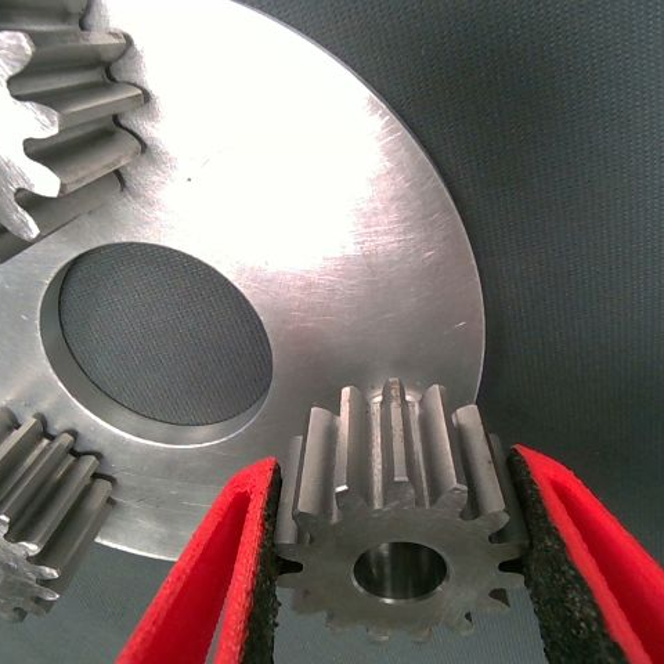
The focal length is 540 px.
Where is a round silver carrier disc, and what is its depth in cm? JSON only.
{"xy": [278, 173], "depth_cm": 9.2}
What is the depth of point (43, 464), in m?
0.115
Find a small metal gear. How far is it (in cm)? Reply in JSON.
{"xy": [401, 519], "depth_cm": 7.8}
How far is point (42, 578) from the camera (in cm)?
10.9
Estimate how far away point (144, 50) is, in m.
0.083
